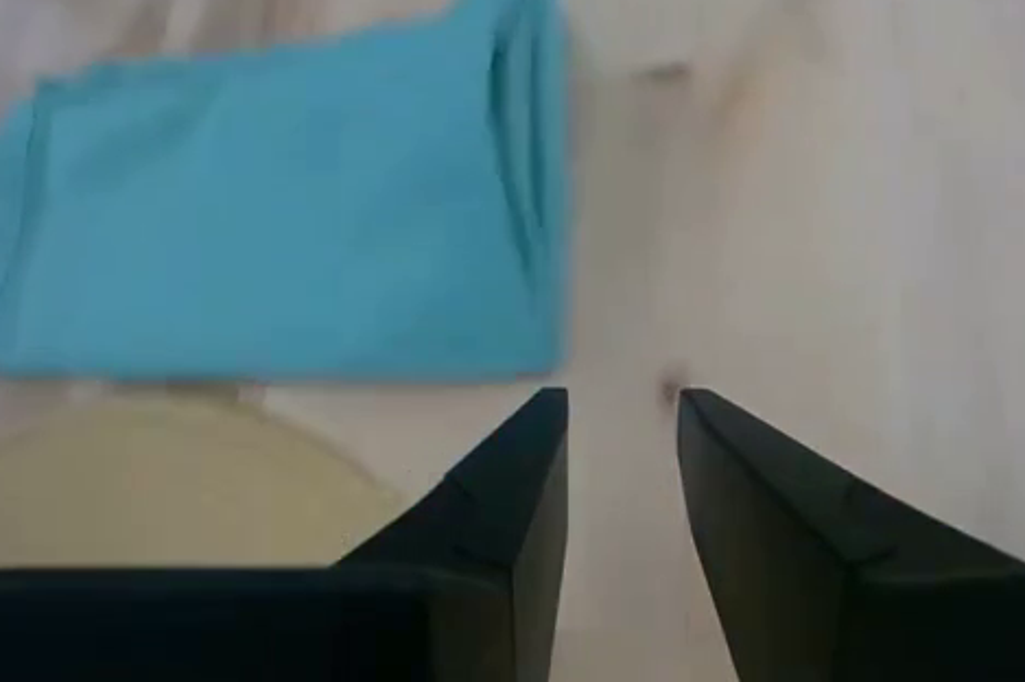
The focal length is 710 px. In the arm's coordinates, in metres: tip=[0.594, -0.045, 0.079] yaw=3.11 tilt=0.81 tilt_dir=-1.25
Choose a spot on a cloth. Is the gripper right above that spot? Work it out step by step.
Cloth: pixel (272, 213)
Going straight down, the gripper lands at: (700, 477)
Error right in the picture ≈ -0.137 m
Error up in the picture ≈ 0.091 m
Picture right, in the arm's axes = (cos(yaw), sin(yaw)) = (cos(3.11), sin(3.11)) = (-1.000, 0.032)
Picture up, in the arm's axes = (-sin(yaw), cos(yaw)) = (-0.032, -1.000)
Move = error right × picture right + error up × picture up = -0.137 × (-1.000, 0.032) + 0.091 × (-0.032, -1.000) = (0.134, -0.095) m
New position = tip + move = (0.594, -0.045) + (0.134, -0.095) = (0.728, -0.140) m
Distance to move = √(0.134² + (-0.095)²) = 0.164 m
Lined up (within 0.02 m)? 0.164 ≥ 0.02, so no
